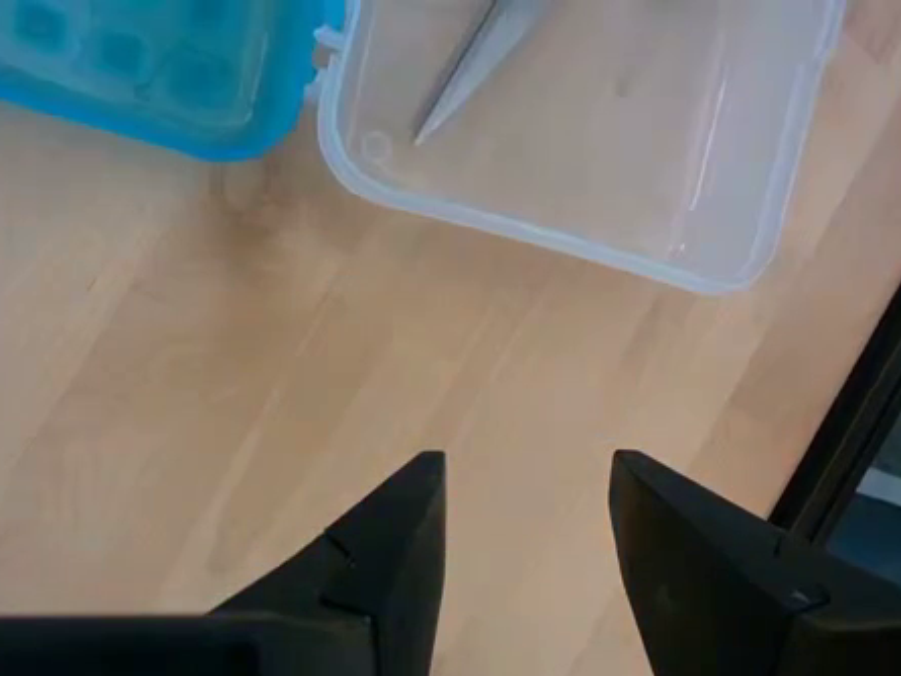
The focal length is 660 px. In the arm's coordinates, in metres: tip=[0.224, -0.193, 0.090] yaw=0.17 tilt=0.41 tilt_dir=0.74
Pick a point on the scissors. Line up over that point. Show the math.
Scissors: pixel (468, 71)
Going straight down, the gripper lands at: (385, 394)
Offset right in the image ≈ 0.026 m
Offset up in the image ≈ 0.096 m
Image right, in the arm's axes = (cos(yaw), sin(yaw)) = (cos(0.17), sin(0.17)) = (0.986, 0.169)
Image up, in the arm's axes = (-sin(yaw), cos(yaw)) = (-0.169, 0.986)
Move = offset right × image right + offset up × image up = 0.026 × (0.986, 0.169) + 0.096 × (-0.169, 0.986) = (0.009, 0.099) m
Goal = tip + move = (0.224, -0.193) + (0.009, 0.099) = (0.233, -0.094) m
Length of the move = √(0.009² + 0.099²) = 0.099 m
Lined up before the move (within 0.02 m)? 0.099 ≥ 0.02, so no
